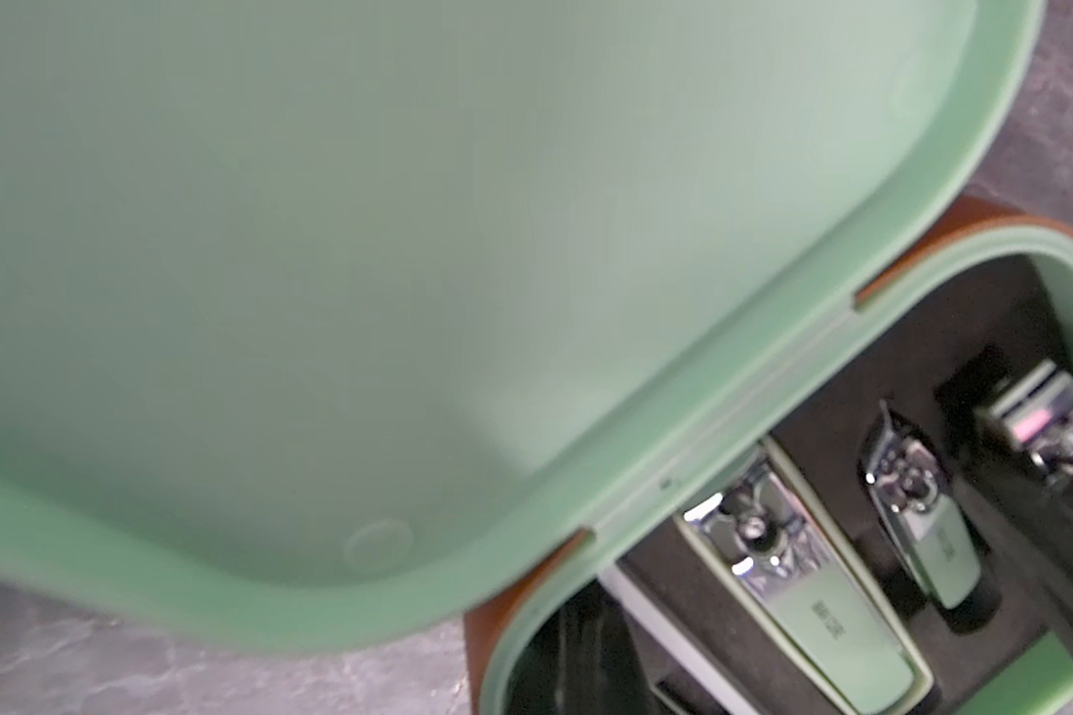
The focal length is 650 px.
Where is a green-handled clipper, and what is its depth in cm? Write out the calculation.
Position in the image: (765, 537)
Edges: (766, 629), (856, 561)
Apparent size = √((856 − 766)² + (629 − 561)²) = 113 px
Actual size ≈ 1.8 cm
Depth = focal length × actual size ÷ apparent size = 650 × 1.8 ÷ 113 = 10.4 cm
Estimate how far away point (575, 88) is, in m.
0.07
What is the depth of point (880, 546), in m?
0.11
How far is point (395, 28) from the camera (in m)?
0.07
